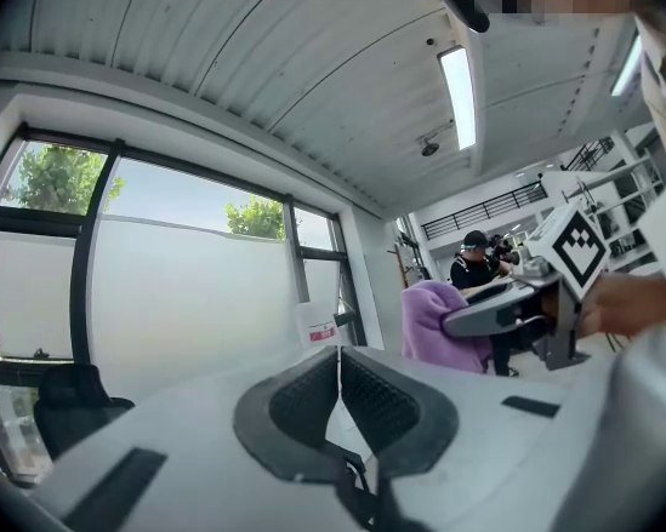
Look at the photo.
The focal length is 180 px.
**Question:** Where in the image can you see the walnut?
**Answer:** I don't see any walnut in this image.

**Question:** How far apart are the spot at (x=413, y=322) and the spot at (x=340, y=166) in real space, point to point? [metres]
**Answer:** 2.42 m

**Question:** Do you have the cloth in sight? True or false?
**Answer:** true

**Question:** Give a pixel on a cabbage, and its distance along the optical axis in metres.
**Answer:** I don't see any cabbage in this image.

